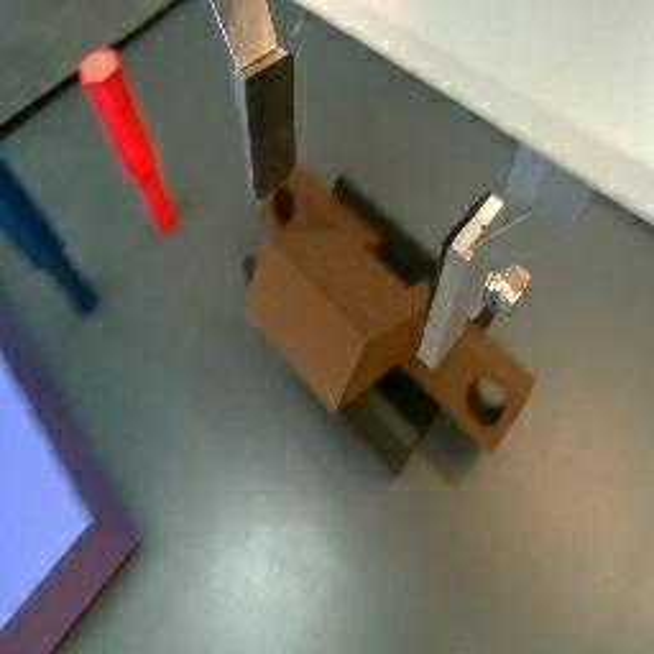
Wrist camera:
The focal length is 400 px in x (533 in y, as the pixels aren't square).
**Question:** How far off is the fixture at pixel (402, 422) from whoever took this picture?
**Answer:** 19.3 cm

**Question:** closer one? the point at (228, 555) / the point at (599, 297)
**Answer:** the point at (228, 555)

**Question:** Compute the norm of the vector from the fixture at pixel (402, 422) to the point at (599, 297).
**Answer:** 17.5 cm

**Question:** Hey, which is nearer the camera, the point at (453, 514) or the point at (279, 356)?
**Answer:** the point at (453, 514)

